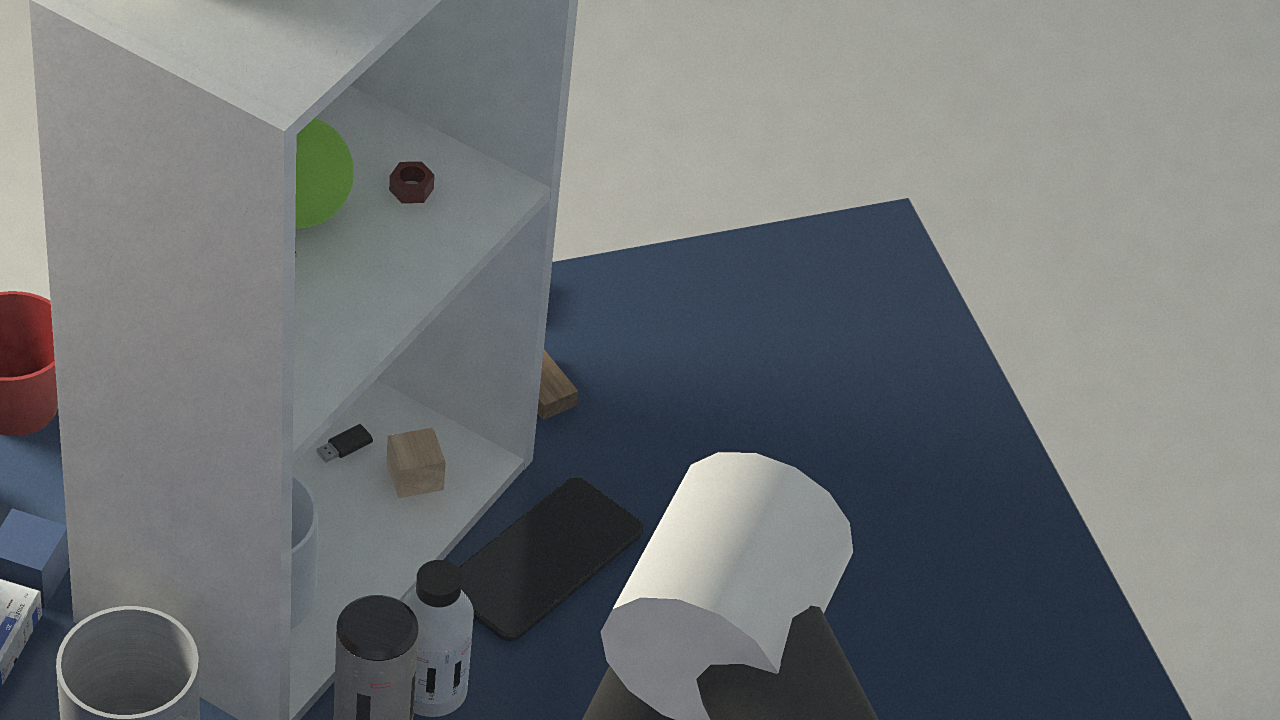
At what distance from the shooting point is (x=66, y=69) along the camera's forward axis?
69.46 inches

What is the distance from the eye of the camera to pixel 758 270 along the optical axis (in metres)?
2.452

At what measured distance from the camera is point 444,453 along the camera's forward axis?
228.1cm

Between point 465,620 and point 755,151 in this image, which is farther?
point 755,151

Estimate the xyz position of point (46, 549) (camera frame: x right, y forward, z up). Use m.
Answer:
(-0.409, 2.149, -0.131)

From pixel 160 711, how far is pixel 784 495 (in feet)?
1.791

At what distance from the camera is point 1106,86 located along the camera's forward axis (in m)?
3.613

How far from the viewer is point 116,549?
2.068 metres

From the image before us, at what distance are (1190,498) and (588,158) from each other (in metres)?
0.766

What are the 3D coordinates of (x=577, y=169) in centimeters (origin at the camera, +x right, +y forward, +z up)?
(-6.9, 344.1, 21.0)

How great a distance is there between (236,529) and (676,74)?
65.95 inches

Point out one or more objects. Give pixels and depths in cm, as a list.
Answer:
- block (33, 553): 214.6 cm
- nut (415, 175): 206.7 cm

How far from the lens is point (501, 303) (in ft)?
7.166

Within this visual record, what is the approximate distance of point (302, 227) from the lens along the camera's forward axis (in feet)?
6.603

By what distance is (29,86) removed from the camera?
3452 mm

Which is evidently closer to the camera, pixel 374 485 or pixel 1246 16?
pixel 374 485

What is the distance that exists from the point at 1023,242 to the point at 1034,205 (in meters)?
0.062

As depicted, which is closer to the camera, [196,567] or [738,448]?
[196,567]
